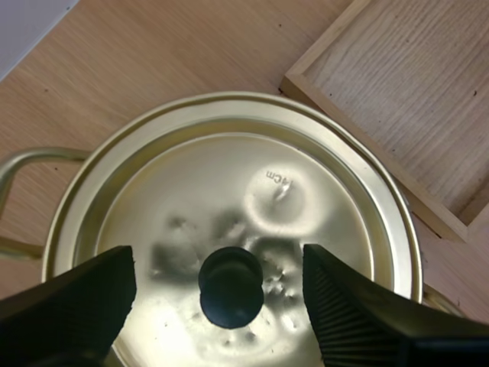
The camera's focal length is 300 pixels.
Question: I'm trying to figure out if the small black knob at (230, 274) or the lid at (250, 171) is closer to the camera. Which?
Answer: The small black knob.

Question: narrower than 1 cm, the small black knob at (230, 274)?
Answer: No.

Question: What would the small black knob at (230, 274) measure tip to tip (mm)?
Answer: 33 mm.

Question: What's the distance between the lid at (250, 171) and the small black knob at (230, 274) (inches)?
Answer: 2 in.

